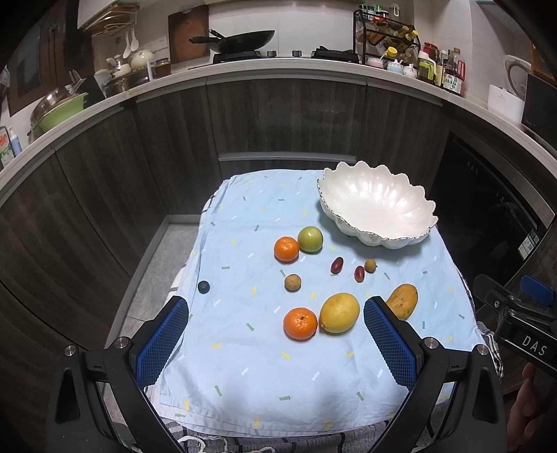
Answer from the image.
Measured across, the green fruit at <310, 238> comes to 4.7 cm.
